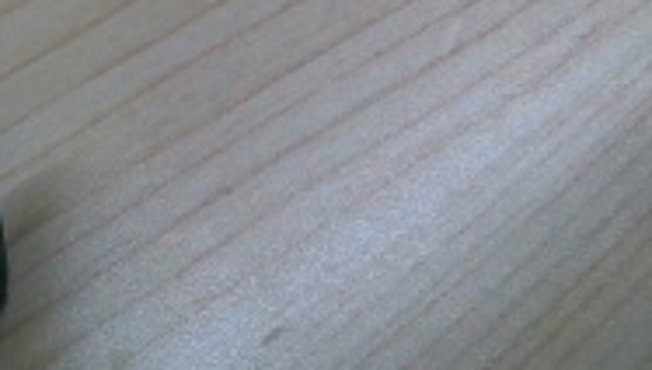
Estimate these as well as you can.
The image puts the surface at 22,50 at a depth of 11.3 cm.
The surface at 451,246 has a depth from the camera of 10.9 cm.
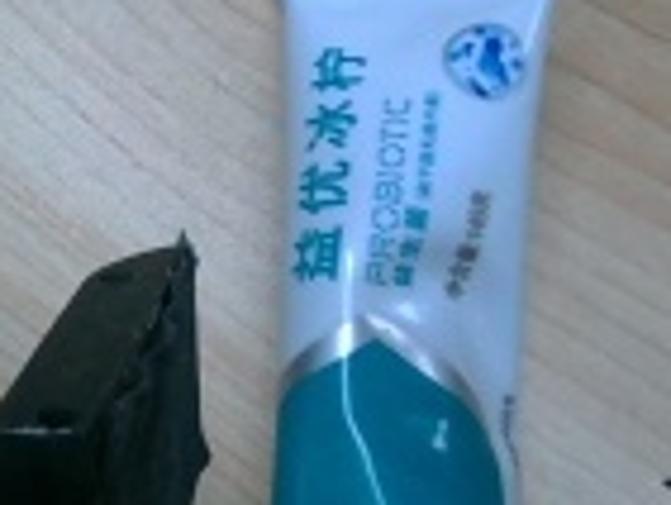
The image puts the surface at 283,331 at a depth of 14.8 cm.
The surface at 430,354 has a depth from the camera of 14.5 cm.
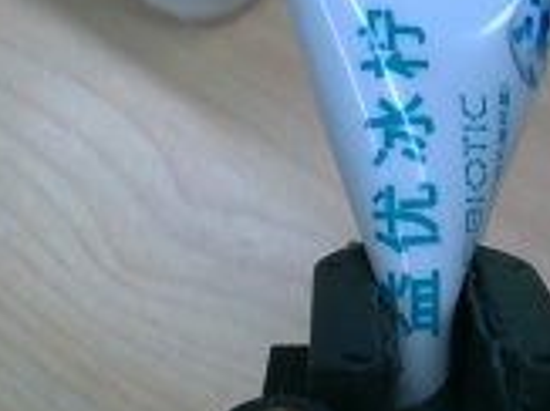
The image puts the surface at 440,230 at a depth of 8.4 cm.
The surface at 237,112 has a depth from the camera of 22.1 cm.
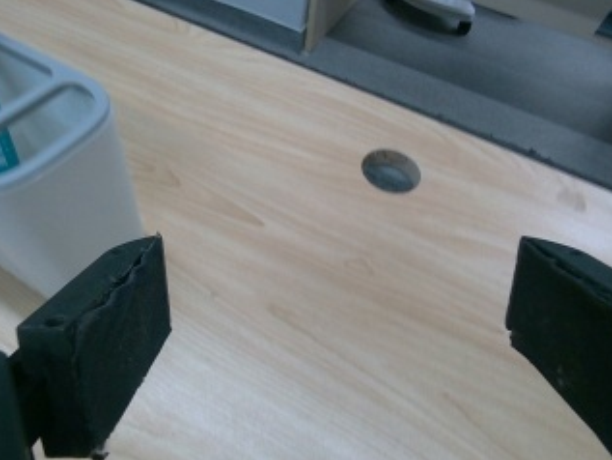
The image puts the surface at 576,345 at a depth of 7.6 cm.
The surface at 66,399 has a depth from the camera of 6.2 cm.
